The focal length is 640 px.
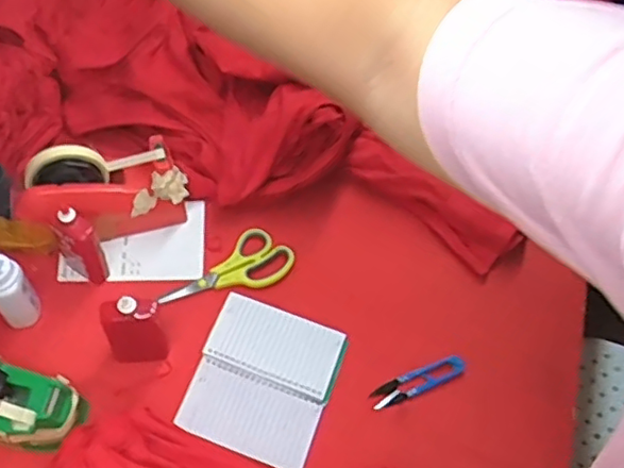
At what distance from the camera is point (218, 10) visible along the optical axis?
0.370 meters

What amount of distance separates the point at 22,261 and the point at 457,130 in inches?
22.73

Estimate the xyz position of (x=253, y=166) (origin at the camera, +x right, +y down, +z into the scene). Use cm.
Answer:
(-6.8, -7.7, 73.4)

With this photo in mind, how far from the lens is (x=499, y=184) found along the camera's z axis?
0.304 metres

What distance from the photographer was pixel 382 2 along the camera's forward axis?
334mm

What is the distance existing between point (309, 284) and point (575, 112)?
19.72 inches

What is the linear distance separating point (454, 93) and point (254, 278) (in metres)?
0.465

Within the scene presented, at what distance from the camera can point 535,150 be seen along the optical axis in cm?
27.7

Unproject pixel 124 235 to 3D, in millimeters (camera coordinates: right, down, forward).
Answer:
(-222, 2, 743)

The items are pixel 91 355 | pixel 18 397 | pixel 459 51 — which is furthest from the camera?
pixel 91 355

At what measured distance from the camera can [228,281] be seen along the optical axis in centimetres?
72.2

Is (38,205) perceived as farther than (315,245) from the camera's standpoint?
No

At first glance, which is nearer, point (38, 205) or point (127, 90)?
point (38, 205)

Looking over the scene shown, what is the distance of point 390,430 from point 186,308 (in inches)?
9.74

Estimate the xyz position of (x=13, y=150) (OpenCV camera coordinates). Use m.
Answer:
(-0.354, -0.099, 0.730)

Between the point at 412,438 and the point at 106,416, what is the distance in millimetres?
305

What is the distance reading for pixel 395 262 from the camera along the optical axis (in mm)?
752

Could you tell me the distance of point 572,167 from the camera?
265 mm

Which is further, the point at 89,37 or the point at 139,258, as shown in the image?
the point at 89,37

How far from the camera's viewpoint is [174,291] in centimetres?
71.5

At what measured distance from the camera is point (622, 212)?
25.7cm

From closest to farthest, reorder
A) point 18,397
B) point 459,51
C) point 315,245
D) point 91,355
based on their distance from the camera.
point 459,51, point 18,397, point 91,355, point 315,245

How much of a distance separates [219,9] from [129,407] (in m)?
0.420
